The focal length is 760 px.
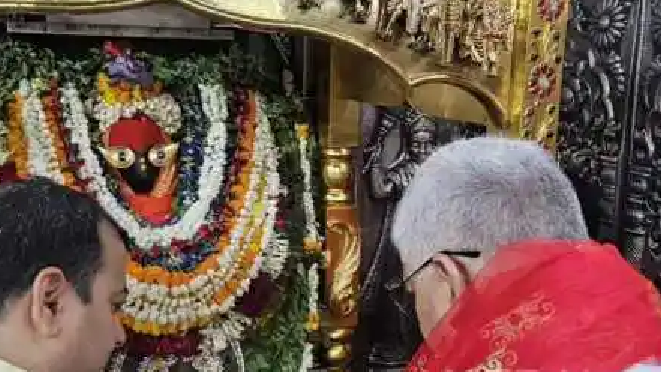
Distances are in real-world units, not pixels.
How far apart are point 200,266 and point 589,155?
3.07 ft

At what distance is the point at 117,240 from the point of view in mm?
1015

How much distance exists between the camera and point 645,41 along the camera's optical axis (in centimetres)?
161

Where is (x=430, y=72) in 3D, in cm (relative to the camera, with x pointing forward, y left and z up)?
(148, -19, 22)

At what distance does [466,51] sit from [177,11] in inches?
25.4

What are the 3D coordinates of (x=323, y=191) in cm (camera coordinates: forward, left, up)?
(196, 2, -1)

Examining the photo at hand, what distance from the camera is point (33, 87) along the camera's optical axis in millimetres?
1621

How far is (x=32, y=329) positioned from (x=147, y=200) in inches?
31.7

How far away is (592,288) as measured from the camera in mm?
961

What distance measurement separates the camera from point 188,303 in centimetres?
174

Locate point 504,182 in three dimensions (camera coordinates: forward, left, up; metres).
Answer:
(1.02, -0.23, 0.00)

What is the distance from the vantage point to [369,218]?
204 centimetres

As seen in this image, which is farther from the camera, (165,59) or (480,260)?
(165,59)

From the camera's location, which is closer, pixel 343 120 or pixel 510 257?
pixel 510 257

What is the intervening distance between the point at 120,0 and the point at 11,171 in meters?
0.57

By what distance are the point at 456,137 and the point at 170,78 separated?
0.76 metres

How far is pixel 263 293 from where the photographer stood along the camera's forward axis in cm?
186

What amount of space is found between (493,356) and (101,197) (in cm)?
99

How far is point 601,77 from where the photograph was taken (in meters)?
1.72

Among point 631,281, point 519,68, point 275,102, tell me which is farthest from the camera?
point 275,102

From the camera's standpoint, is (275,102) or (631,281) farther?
(275,102)

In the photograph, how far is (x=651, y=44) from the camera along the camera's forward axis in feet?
5.24

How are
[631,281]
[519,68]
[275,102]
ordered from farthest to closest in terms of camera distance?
[275,102], [519,68], [631,281]
